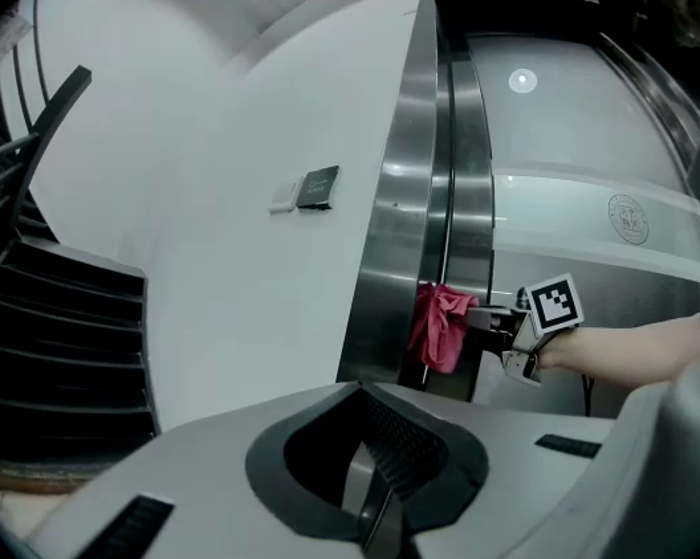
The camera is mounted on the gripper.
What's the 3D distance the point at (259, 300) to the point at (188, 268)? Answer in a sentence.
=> Between the point at (259, 300) and the point at (188, 268), the distance is 21.0 in.
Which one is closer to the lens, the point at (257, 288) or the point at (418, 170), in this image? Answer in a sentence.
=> The point at (257, 288) and the point at (418, 170) differ in depth, and the closer of them is the point at (418, 170).
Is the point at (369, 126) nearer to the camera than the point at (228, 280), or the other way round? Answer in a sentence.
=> The point at (228, 280) and the point at (369, 126) differ in depth, and the closer of them is the point at (369, 126).
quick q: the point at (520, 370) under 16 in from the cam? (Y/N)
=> Y
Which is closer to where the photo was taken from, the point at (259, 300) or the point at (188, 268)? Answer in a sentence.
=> In this photo, of the point at (259, 300) and the point at (188, 268), the one closer to the camera is the point at (259, 300).
